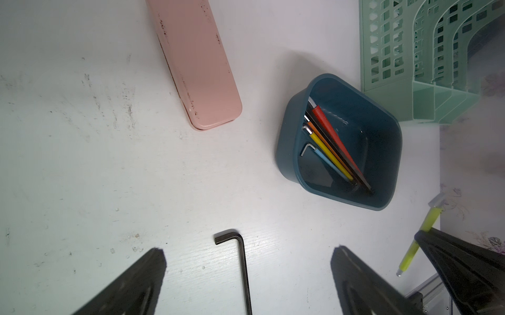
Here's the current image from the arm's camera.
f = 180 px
How far do the fingertips need to slide left or right to match up with the pink case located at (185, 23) (centimeters)? Answer in JSON. Use signs: + is left.
Answer: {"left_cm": 7.5}
Is the separation between the hex key and the tool tip below 7 centimetres? Answer in JSON.
Answer: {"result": false}
How far is it, along the gripper's heading, from the fingertips to the pink case (centimeters)? Answer in JSON.
Answer: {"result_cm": 18.7}
Up or down, and how much, to bring the fingers in line with the pink case in the wrist camera picture (centimeters)? Answer in JSON. Count down as positive.
Answer: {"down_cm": -12.4}
